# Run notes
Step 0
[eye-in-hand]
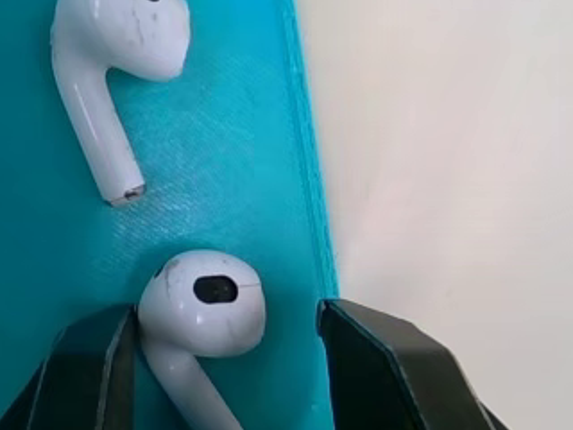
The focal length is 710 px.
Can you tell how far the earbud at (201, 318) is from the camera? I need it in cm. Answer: 9.3 cm
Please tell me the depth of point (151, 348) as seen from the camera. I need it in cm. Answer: 9.8 cm
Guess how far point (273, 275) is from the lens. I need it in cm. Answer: 11.3 cm
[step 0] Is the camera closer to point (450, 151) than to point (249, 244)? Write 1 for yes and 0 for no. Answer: 0
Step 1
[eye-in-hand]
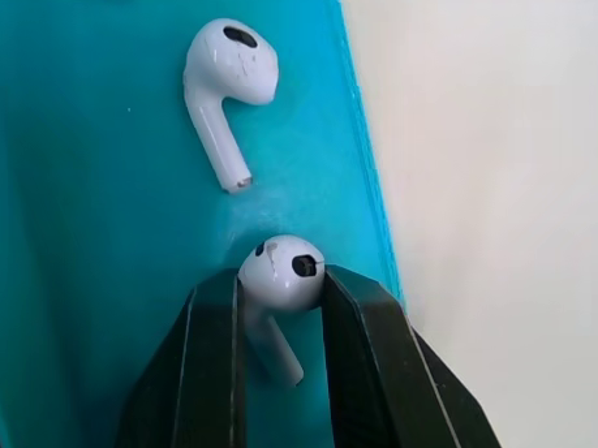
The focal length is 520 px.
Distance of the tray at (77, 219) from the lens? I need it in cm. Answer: 10.1 cm
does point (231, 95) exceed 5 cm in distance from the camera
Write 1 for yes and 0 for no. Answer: 1
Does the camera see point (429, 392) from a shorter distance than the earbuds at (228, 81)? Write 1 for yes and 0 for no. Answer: 1
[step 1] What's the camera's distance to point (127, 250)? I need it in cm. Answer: 10.5 cm
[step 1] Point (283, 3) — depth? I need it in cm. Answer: 11.4 cm
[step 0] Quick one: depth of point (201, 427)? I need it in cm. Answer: 10.0 cm
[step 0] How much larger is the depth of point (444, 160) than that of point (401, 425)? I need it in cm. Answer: 6.5 cm
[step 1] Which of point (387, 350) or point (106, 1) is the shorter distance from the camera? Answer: Point (387, 350)
